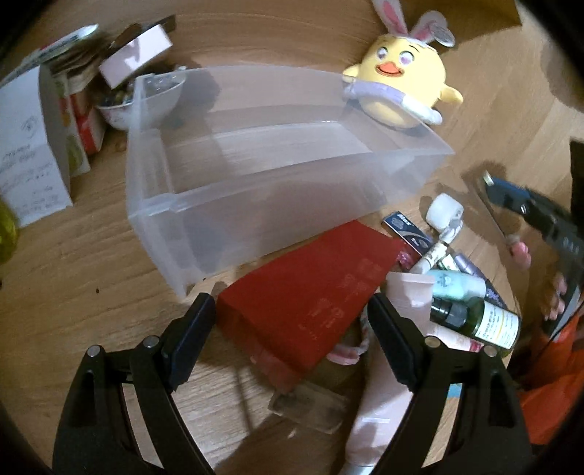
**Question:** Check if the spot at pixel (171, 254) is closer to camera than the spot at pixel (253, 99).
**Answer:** yes

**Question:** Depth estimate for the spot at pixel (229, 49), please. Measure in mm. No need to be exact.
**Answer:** 216 millimetres

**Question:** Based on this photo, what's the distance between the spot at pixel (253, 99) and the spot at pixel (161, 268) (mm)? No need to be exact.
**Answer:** 191 millimetres

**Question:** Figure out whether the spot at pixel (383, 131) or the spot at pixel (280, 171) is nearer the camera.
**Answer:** the spot at pixel (280, 171)

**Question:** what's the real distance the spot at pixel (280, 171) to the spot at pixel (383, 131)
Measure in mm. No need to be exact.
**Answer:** 218 millimetres

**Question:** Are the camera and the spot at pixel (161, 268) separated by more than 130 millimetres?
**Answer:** no

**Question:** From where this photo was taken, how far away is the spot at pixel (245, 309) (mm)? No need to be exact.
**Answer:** 95 millimetres

